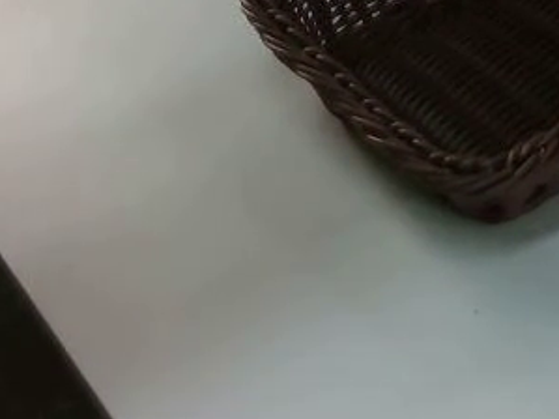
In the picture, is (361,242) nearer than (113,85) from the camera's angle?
Yes

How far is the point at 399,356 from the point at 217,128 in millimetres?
171

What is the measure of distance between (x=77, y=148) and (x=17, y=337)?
0.904 meters

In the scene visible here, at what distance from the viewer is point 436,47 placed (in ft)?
1.943

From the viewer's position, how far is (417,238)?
516 mm

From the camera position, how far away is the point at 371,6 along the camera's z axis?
59.2 cm

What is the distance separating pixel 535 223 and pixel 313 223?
0.103 metres

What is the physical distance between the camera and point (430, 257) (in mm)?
507

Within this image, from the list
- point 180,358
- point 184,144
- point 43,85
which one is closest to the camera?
point 180,358

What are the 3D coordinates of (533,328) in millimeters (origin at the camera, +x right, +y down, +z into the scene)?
(107, 50, 473)

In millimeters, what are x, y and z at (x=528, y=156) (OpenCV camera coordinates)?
(100, -22, 455)

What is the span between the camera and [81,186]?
56.5cm

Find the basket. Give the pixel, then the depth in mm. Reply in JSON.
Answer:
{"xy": [272, 6], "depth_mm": 536}

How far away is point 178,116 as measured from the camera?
0.592m

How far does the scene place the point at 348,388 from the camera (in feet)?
1.525

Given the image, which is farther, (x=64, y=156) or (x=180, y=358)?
(x=64, y=156)

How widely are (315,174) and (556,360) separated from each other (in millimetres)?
154

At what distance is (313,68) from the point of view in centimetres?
50.2
